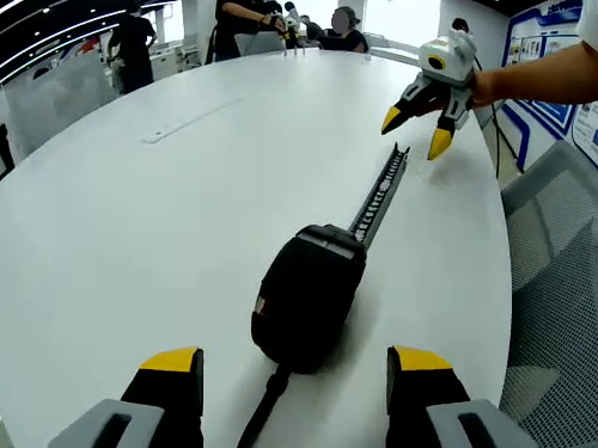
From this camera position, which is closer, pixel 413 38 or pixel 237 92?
pixel 237 92

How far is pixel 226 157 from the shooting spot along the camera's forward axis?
364 mm

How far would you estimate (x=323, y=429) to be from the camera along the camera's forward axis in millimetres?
130

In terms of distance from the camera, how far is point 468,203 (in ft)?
1.01

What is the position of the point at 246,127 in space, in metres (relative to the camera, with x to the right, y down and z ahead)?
(-0.098, -0.182, 0.443)

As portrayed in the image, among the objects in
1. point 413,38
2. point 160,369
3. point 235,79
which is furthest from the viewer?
point 413,38

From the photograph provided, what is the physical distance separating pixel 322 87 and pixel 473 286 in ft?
2.22

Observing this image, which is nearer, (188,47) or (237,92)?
(237,92)

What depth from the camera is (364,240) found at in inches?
9.20

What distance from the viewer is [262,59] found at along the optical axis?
1126 mm

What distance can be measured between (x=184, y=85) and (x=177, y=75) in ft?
0.98

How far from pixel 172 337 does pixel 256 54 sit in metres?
1.63

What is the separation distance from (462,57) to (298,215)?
312mm

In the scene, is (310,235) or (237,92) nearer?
(310,235)

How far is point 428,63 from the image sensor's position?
0.894 feet

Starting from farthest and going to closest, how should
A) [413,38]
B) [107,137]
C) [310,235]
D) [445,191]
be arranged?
[413,38]
[107,137]
[445,191]
[310,235]

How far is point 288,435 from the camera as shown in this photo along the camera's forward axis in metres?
0.13

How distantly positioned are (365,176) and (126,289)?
0.32m

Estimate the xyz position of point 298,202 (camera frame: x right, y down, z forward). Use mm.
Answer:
(-1, -25, 294)

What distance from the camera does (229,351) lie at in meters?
0.17

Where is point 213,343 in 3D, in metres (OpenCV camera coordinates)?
(-0.069, 0.094, 0.177)

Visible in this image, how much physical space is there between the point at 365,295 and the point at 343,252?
10.5cm

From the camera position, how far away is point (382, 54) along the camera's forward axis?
233.8 centimetres
